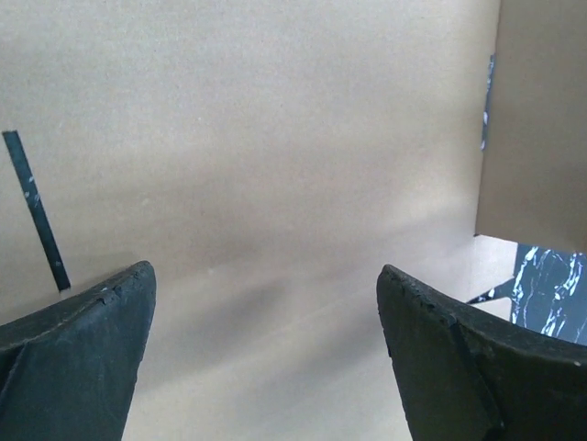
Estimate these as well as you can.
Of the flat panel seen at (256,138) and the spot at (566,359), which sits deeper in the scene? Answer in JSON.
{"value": "flat panel seen at (256,138)"}

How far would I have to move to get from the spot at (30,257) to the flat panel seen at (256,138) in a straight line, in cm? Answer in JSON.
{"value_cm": 9.7}

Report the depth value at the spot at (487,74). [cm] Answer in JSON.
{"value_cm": 24.9}

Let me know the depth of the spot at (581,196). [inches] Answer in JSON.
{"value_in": 9.3}

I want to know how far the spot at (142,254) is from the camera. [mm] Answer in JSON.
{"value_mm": 155}

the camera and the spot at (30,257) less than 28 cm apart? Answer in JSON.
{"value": true}

